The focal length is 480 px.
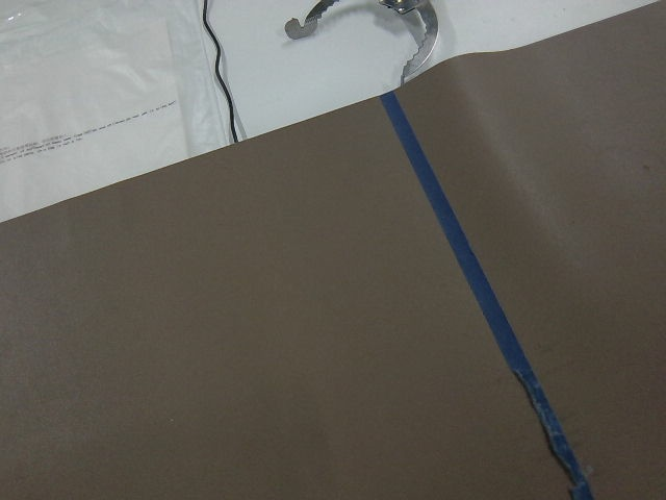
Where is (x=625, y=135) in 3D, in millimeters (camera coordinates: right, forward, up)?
(182, 301, 73)

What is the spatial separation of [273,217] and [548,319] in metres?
0.172

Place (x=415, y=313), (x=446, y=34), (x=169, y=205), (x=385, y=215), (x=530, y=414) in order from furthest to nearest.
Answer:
(x=446, y=34) > (x=169, y=205) > (x=385, y=215) > (x=415, y=313) > (x=530, y=414)

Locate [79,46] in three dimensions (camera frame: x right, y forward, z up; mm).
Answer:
(-296, 562, 240)

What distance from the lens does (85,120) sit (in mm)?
513

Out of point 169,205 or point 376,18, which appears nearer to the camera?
point 169,205

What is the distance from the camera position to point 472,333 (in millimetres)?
262

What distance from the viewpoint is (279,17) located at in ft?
1.774

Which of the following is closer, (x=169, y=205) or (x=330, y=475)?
(x=330, y=475)

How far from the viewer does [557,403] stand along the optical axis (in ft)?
0.791

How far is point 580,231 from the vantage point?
278 millimetres

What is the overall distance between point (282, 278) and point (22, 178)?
14.17 inches

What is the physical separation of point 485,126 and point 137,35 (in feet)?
1.439

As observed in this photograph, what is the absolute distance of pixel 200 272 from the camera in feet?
0.987

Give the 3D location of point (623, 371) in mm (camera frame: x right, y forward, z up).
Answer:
(146, 243, -60)

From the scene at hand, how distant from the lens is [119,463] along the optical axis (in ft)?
0.850

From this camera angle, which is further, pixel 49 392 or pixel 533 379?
pixel 49 392

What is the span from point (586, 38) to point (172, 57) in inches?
16.23

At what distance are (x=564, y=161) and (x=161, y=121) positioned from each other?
385 millimetres

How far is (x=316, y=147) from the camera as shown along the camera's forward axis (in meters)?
0.328

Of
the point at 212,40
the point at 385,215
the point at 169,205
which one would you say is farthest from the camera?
the point at 212,40

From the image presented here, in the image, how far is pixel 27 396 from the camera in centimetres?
28.2

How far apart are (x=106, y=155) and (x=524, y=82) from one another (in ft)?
1.292
